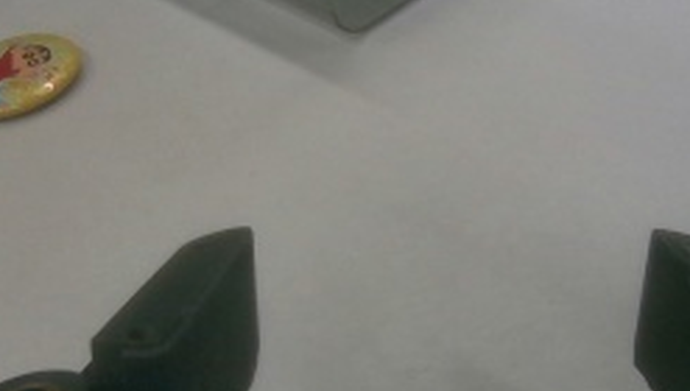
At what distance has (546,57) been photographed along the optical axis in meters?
0.21

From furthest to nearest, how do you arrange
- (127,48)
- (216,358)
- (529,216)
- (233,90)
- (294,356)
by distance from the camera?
(127,48)
(233,90)
(529,216)
(294,356)
(216,358)

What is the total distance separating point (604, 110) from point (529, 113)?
24 millimetres

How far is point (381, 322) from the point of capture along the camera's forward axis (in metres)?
0.14

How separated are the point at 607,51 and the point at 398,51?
0.07m

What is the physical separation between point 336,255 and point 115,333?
0.09 m

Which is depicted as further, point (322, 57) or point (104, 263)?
point (322, 57)

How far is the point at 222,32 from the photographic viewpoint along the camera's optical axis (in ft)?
0.76

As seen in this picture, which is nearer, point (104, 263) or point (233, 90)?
point (104, 263)

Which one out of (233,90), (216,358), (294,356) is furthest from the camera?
(233,90)

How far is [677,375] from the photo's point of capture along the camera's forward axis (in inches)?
3.23

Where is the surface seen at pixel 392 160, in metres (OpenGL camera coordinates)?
(0.014, 0.010, -0.179)

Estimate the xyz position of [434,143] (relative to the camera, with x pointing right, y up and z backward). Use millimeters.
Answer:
(27, 15, -183)

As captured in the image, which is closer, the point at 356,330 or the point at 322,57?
the point at 356,330

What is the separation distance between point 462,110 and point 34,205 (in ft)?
0.42

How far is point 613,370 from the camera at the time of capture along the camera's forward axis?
130 mm

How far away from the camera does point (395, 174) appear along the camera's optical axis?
0.18 metres

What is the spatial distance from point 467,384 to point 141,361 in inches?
3.40

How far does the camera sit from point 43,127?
0.663ft

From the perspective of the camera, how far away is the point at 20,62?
0.21m

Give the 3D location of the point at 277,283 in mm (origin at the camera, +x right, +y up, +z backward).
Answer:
(-17, -22, -154)

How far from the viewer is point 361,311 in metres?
0.15
